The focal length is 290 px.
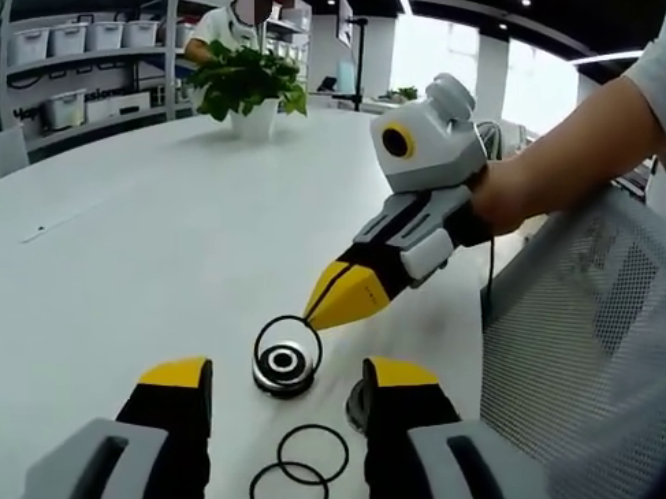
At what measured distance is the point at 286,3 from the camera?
3.326 meters

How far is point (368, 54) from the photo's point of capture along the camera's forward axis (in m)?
4.635

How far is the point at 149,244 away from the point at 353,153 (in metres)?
0.582

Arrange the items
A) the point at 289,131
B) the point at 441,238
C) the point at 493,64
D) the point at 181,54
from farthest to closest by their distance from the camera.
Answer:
the point at 493,64 → the point at 181,54 → the point at 289,131 → the point at 441,238

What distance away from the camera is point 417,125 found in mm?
177

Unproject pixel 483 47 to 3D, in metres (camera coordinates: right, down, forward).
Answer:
(2.959, -3.619, 3.859)

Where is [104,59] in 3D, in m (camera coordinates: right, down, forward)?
(-1.787, -1.513, 1.382)

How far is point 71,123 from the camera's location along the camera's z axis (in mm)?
1320

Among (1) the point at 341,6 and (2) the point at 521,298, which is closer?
(2) the point at 521,298

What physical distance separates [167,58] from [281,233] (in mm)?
2408

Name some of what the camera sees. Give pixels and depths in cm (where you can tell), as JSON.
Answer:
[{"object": "ring", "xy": [289, 341]}, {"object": "wheel", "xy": [286, 369], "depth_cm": 18.1}]

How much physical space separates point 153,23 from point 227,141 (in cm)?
190.9

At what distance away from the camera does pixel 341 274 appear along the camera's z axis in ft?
0.611

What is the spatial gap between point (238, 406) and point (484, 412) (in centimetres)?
20.6

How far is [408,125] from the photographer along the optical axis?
0.181 meters

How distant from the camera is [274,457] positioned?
144mm

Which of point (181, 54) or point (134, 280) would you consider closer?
point (134, 280)

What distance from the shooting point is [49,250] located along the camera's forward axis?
0.812ft
